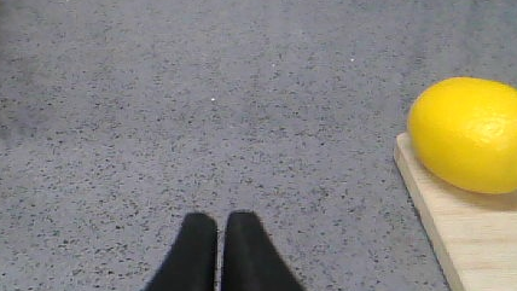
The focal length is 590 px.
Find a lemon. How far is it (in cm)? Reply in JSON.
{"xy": [480, 133], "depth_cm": 33.2}
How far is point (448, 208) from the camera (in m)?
0.357
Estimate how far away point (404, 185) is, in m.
0.400
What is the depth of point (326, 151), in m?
0.430
